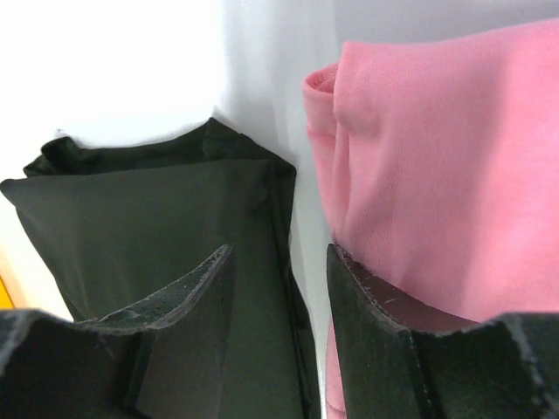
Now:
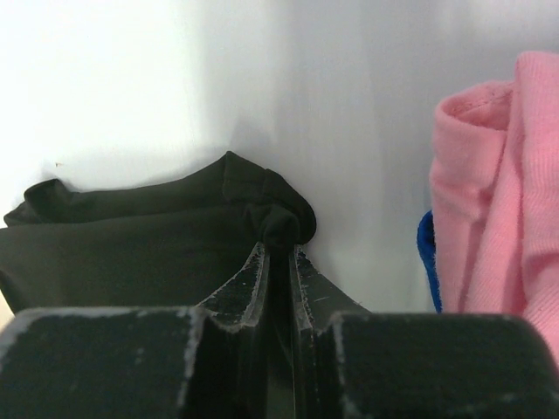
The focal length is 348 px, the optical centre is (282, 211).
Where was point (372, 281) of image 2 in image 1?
[310, 213]
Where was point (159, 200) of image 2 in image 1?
[152, 155]
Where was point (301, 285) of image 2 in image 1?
on the gripper
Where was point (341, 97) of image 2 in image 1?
[282, 70]
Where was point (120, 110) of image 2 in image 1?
[119, 82]
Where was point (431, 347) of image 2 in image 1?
on the gripper
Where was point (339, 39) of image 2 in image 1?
[278, 25]
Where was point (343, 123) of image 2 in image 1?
[284, 91]
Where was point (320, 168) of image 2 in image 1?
[270, 126]
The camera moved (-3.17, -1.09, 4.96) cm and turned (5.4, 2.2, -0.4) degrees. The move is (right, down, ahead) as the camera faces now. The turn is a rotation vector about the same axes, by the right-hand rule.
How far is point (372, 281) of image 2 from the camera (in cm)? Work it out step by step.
In image 1: (310, 213)
Lens distortion: small
Without the rotation = (310, 213) rotated by (-5.4, -2.2, 0.4) degrees = (297, 246)
Parallax in x = 297 - 372 = -75 px
Pixels from centre = 297 - 282 = 15 px
Depth = (focal length × move right - pixels from centre × move ahead) / parallax = (348 × (-3.17) - 15 × 4.96) / (-75) = (-1103.16 - 74.4) / (-75) = -1177.56 / (-75) = 15.7 cm
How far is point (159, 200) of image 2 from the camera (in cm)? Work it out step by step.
In image 1: (152, 155)
Lens distortion: small
Without the rotation = (152, 155) rotated by (-5.4, -2.2, 0.4) degrees = (138, 187)
Parallax in x = 138 - 159 = -21 px
Pixels from centre = 138 - 282 = -144 px
Depth = (focal length × move right - pixels from centre × move ahead) / parallax = (348 × (-3.17) - (-144) × 4.96) / (-21) = (-1103.16 - (-714.24)) / (-21) = -388.92 / (-21) = 18.5 cm
